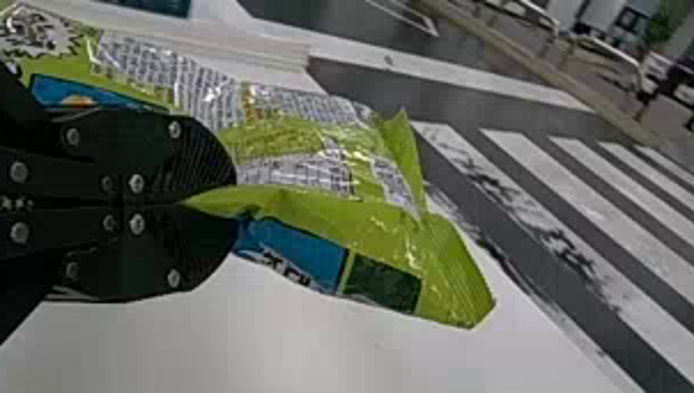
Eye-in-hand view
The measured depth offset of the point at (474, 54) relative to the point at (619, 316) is 409 cm.
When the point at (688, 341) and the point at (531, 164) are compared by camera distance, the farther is the point at (531, 164).
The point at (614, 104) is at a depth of 641 cm.
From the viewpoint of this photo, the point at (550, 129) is 437 cm away.
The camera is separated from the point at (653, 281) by 252 cm.
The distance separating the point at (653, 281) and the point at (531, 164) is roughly 115 cm.
